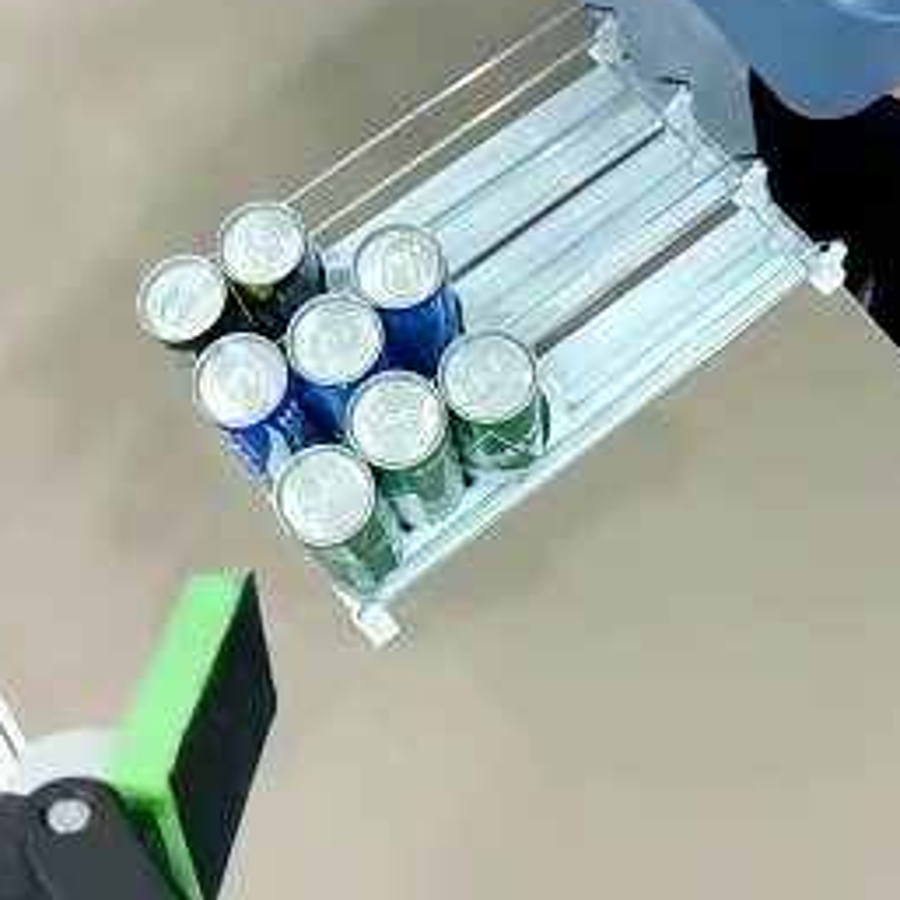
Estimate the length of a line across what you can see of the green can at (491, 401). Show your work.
Actual span ≈ 4.8 cm
Opposite edges: (450, 412), (542, 389)
Span in pixels = √((542 - 450)² + (412 - 389)²) = 95 px
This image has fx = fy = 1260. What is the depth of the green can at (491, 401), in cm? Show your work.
Distance from the camera = focal length · actual span / span in pixels = 1260 · 4.8 / 95 = 63.7 cm
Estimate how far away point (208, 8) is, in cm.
91.4
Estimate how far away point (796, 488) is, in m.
0.759
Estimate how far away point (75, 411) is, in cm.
78.0
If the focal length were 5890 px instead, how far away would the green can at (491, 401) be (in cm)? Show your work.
Distance from the camera = focal length · actual span / span in pixels = 5890 · 4.8 / 95 = 297.6 cm
